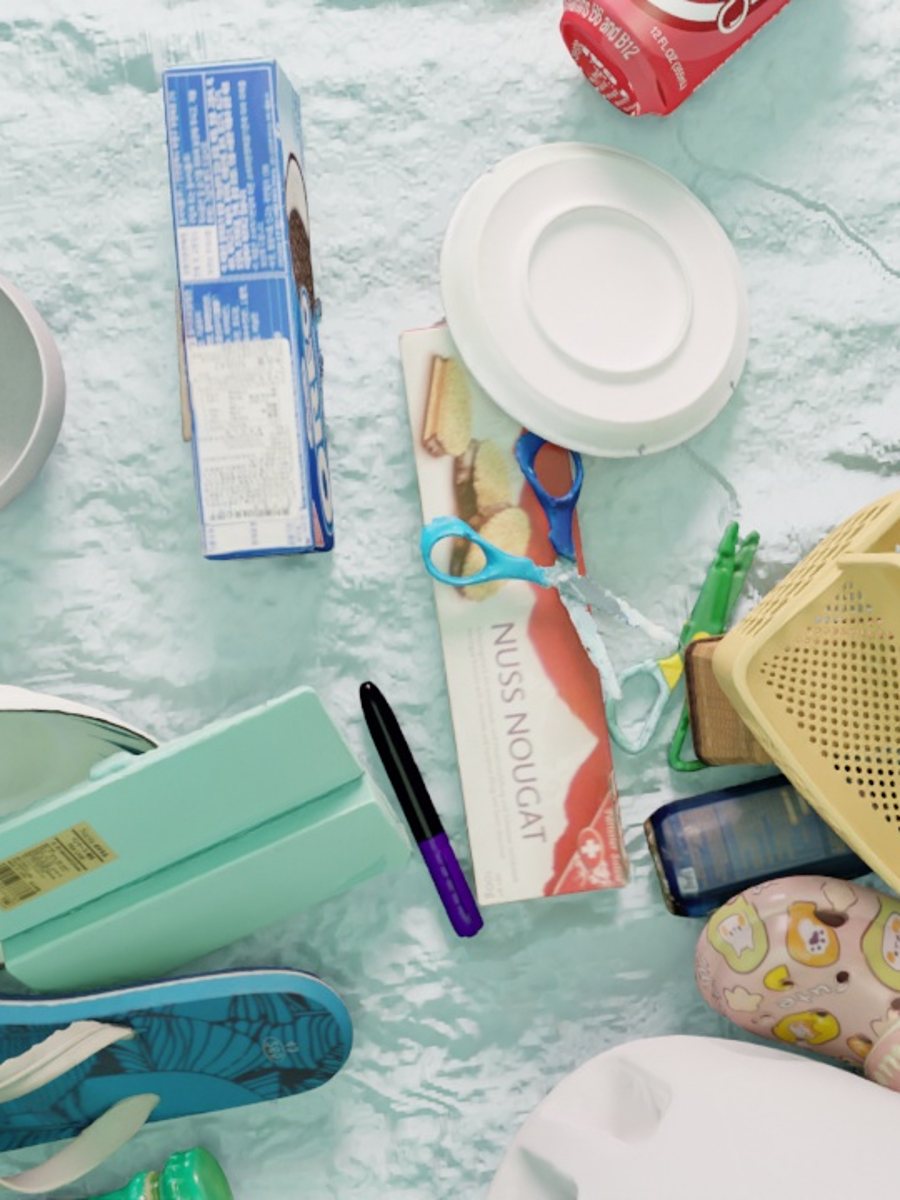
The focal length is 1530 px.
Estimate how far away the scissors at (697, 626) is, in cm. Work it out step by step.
Edge pixels: (735, 521), (674, 771)
True size across the view ~ 12.5 cm
Apparent size = sqrt((735 - 674)**2 + (771 - 521)**2) = 257 px
Distance from the camera = focal length * true size / apparent size = 1530 * 12.5 / 257 = 74.4 cm
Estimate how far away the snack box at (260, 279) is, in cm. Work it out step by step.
Edge pixels: (231, 63), (263, 555)
True size across the view ~ 23.1 cm
Apparent size = sqrt((263 - 231)**2 + (555 - 63)**2) = 493 px
Distance from the camera = focal length * true size / apparent size = 1530 * 23.1 / 493 = 71.7 cm
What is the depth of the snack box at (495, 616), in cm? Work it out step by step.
Edge pixels: (444, 324), (517, 900)
True size across the view ~ 27.6 cm
Apparent size = sqrt((517 - 444)**2 + (900 - 324)**2) = 581 px
Distance from the camera = focal length * true size / apparent size = 1530 * 27.6 / 581 = 72.7 cm
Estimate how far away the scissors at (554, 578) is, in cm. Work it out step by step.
Edge pixels: (426, 522), (677, 684)
True size across the view ~ 13.6 cm
Apparent size = sqrt((677 - 426)**2 + (684 - 522)**2) = 299 px
Distance from the camera = focal length * true size / apparent size = 1530 * 13.6 / 299 = 69.6 cm
